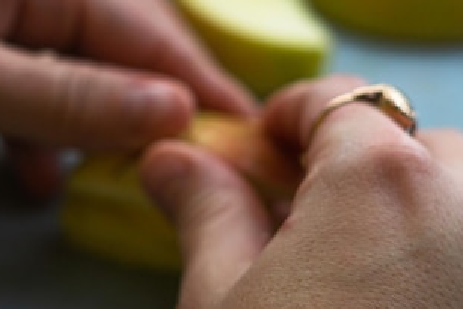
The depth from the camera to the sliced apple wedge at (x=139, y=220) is 34 centimetres.
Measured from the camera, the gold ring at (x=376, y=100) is 30 centimetres away.
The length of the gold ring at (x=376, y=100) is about 2 centimetres.
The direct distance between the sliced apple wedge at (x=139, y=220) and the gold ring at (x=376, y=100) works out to 7 centimetres.
